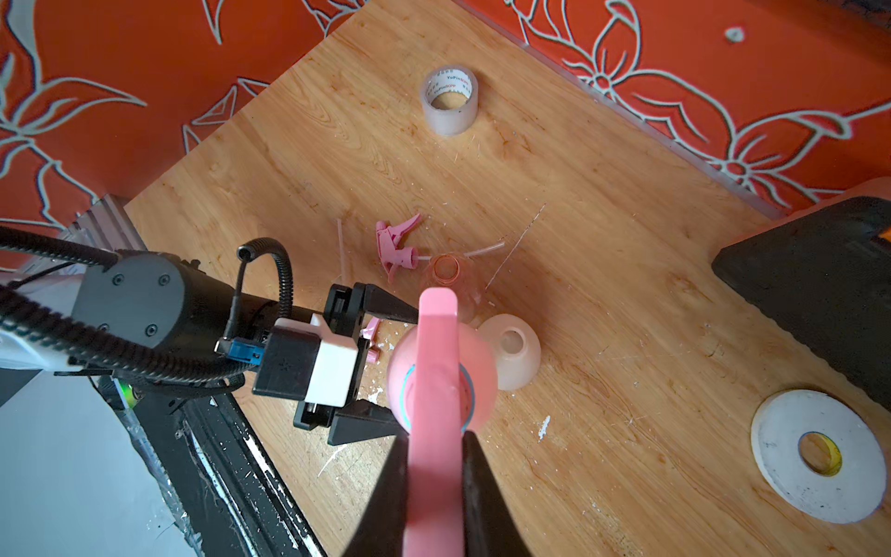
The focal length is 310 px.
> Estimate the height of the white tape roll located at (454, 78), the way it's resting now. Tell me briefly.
I'd say 48 millimeters.
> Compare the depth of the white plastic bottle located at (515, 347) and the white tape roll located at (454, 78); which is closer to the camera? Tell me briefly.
The white plastic bottle is closer.
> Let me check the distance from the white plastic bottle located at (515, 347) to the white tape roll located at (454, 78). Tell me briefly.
Close to 434 millimeters.
